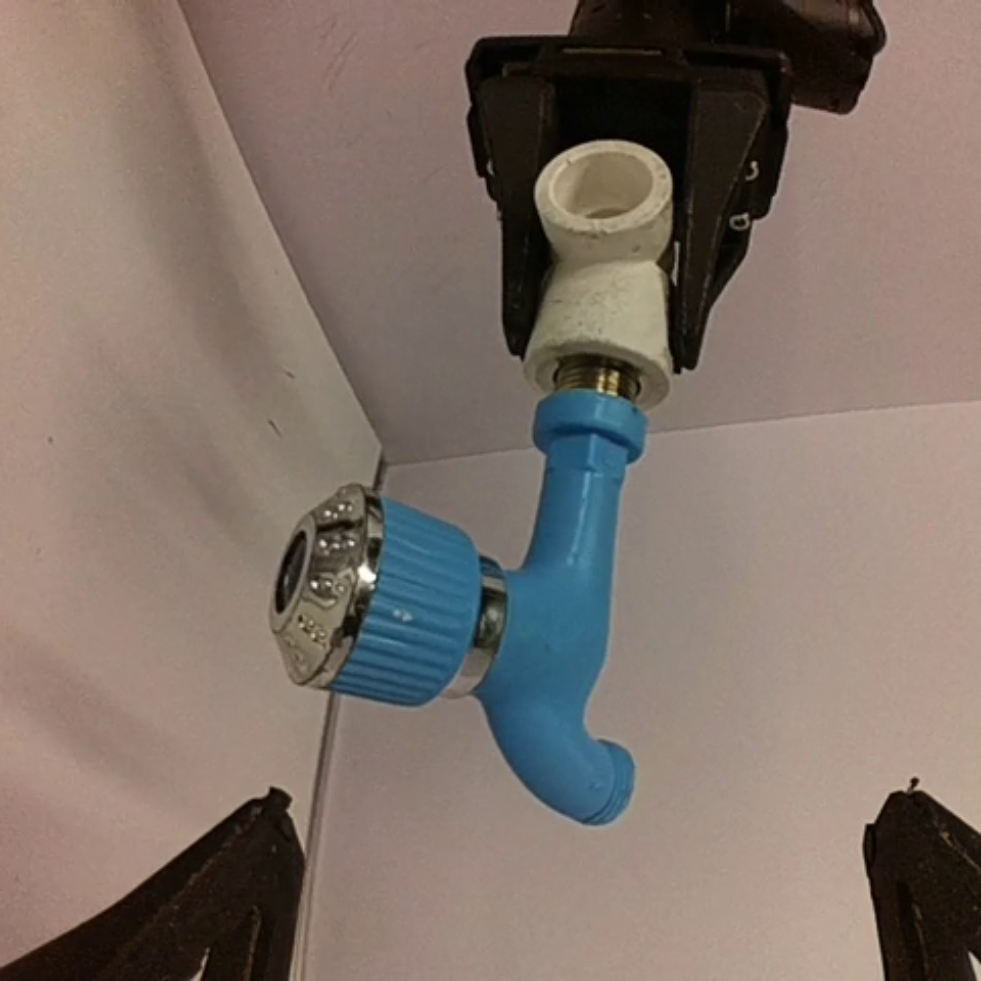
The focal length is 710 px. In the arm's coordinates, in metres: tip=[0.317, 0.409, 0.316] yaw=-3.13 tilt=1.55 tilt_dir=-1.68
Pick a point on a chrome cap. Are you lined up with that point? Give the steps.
Chrome cap: pixel (328, 571)
Where the gripper would land if lowered straight down: left of the picture
Gap right in the picture: about -0.029 m (measured in the arm's xy plane; from this camera angle, the point appears right of the landing spot)
Gap up in the picture: about 0.036 m
Picture right, in the arm's axes = (cos(yaw), sin(yaw)) = (cos(-3.13), sin(-3.13)) = (-1.000, -0.012)
Picture up, in the arm's axes = (-sin(yaw), cos(yaw)) = (0.012, -1.000)
Move = gap right * picture right + gap up * picture up = -0.029 * (-1.000, -0.012) + 0.036 * (0.012, -1.000) = (0.029, -0.036) m
Target = tip + move = (0.317, 0.409) + (0.029, -0.036) = (0.346, 0.373) m
Distance to move = sqrt(0.029^2 + (-0.036)^2) = 0.046 m
Lined up (within 0.02 m)? 0.046 >= 0.02, so no
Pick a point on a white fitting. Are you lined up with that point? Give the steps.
White fitting: pixel (605, 189)
Where the gripper would land if lowered straight down: left of the picture
Gap right in the picture: about -0.063 m (measured in the arm's xy plane; from this camera angle, the point appears right of the landing spot)
Gap up in the picture: about 0.136 m
Picture right, in the arm's axes = (cos(yaw), sin(yaw)) = (cos(-3.13), sin(-3.13)) = (-1.000, -0.012)
Picture up, in the arm's axes = (-sin(yaw), cos(yaw)) = (0.012, -1.000)
Move = gap right * picture right + gap up * picture up = -0.063 * (-1.000, -0.012) + 0.136 * (0.012, -1.000) = (0.065, -0.135) m
Target = tip + move = (0.317, 0.409) + (0.065, -0.135) = (0.382, 0.274) m
Distance to move = sqrt(0.065^2 + (-0.135)^2) = 0.150 m
Lined up (within 0.02 m)? 0.150 >= 0.02, so no
